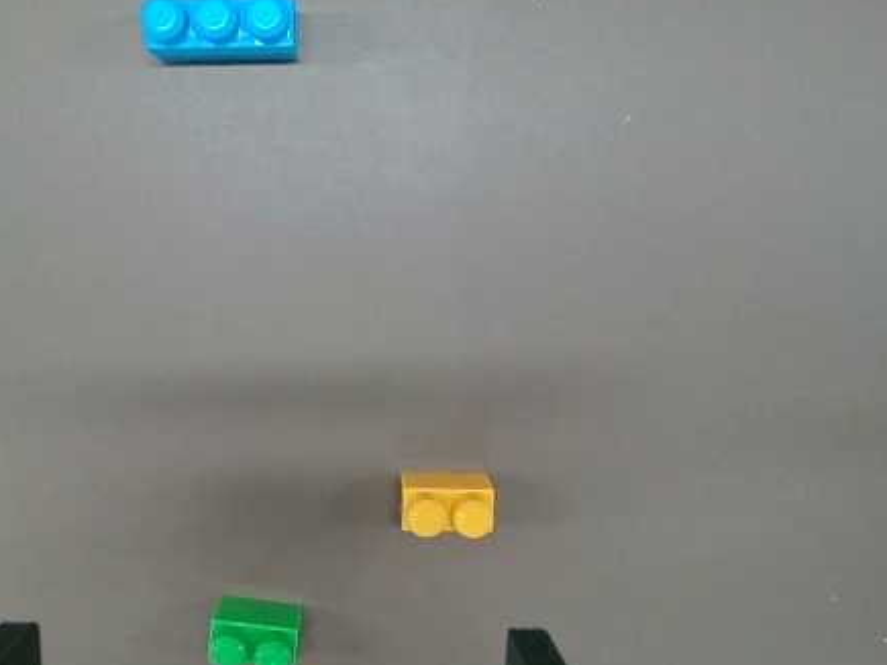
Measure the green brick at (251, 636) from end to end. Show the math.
True span ≈ 6.2 cm
Opposite edges: (211, 631), (298, 642)
Apparent span = √((298 - 211)² + (642 - 631)²) = 88 px
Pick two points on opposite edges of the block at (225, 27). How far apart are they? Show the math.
True span ≈ 9.3 cm
Opposite edges: (143, 29), (294, 26)
Apparent span = √((294 - 143)² + (29 - 26)²) = 151 px
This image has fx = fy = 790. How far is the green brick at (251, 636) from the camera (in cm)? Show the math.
Depth = focal length × true span / apparent span = 790 × 6.2 / 88 = 55.7 cm
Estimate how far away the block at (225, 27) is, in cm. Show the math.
Depth = focal length × true span / apparent span = 790 × 9.3 / 151 = 48.7 cm
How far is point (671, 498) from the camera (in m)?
0.574
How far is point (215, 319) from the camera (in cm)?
56.1
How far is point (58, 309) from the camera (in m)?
0.563
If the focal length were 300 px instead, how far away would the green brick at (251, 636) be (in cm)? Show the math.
Depth = focal length × true span / apparent span = 300 × 6.2 / 88 = 21.1 cm
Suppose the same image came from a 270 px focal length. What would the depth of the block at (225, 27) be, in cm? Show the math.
Depth = focal length × true span / apparent span = 270 × 9.3 / 151 = 16.6 cm
